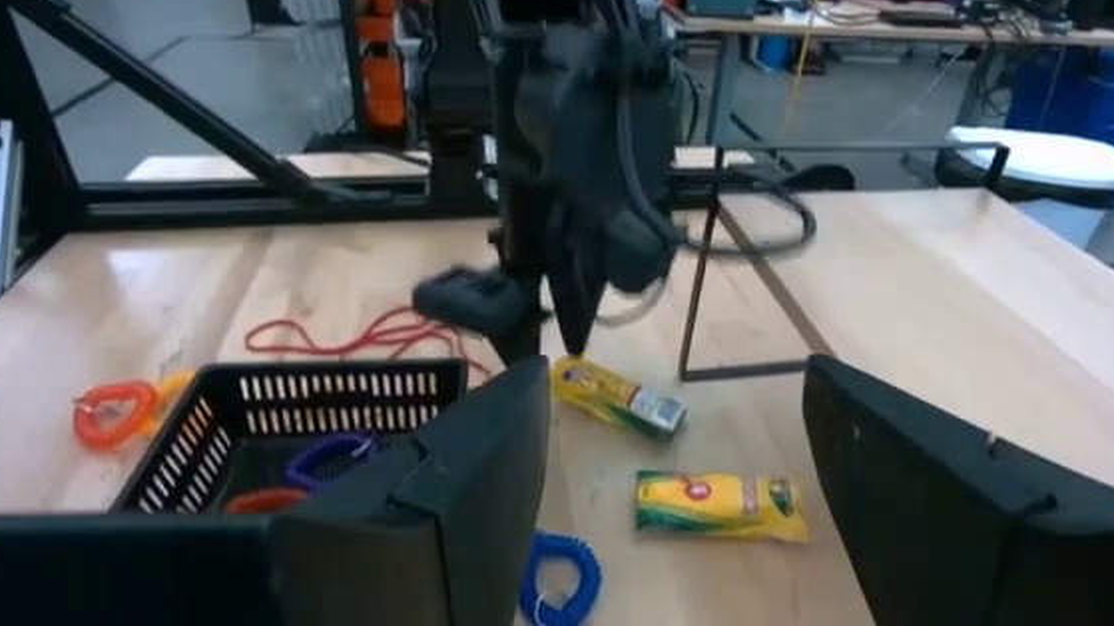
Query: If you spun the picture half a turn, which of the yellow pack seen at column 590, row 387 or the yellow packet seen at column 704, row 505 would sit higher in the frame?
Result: The yellow packet
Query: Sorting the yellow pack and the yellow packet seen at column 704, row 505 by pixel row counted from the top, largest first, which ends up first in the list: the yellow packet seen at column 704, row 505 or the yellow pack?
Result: The yellow packet
